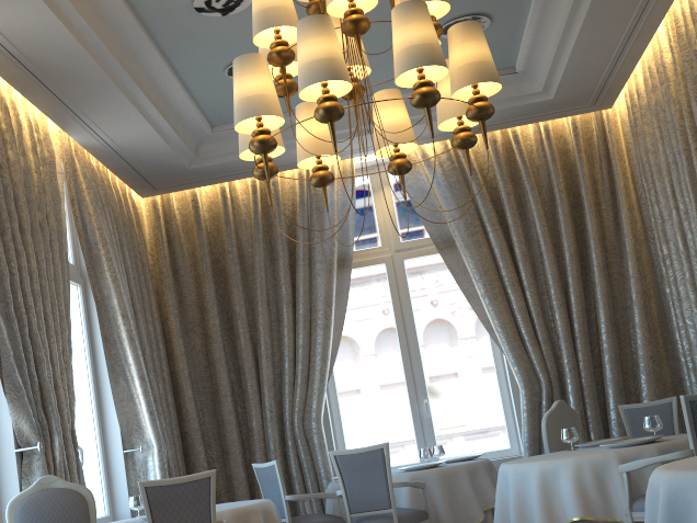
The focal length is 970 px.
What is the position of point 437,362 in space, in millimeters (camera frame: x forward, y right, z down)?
(16624, 1516, 1721)

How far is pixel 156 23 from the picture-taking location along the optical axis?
7.04 m

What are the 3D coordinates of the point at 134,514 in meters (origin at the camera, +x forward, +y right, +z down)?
(8.60, -1.94, 2.29)

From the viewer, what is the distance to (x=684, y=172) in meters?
8.39

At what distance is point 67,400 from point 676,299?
5.64 metres

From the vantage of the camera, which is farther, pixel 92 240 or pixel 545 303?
pixel 545 303

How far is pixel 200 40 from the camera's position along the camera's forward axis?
24.4 ft

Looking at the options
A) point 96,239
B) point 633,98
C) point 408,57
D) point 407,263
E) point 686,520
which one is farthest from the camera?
point 407,263

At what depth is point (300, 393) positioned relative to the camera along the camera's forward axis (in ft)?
31.9

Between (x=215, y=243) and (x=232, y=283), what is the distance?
1.89ft

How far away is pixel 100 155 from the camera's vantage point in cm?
877

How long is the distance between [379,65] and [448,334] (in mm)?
8758

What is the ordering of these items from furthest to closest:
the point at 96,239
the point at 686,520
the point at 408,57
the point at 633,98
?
the point at 633,98 > the point at 96,239 > the point at 408,57 > the point at 686,520

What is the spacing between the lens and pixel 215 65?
794 centimetres

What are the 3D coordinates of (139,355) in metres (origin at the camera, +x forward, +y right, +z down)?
(8.56, -1.87, 0.84)

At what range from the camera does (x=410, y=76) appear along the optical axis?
481 cm

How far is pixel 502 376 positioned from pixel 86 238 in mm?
4461

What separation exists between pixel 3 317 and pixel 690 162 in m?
5.66

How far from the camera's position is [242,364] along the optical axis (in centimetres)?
988

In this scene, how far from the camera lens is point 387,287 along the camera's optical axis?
16.9 m

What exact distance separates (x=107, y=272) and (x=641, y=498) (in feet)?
15.9

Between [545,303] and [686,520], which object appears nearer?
[686,520]

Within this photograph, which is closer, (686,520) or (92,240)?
(686,520)
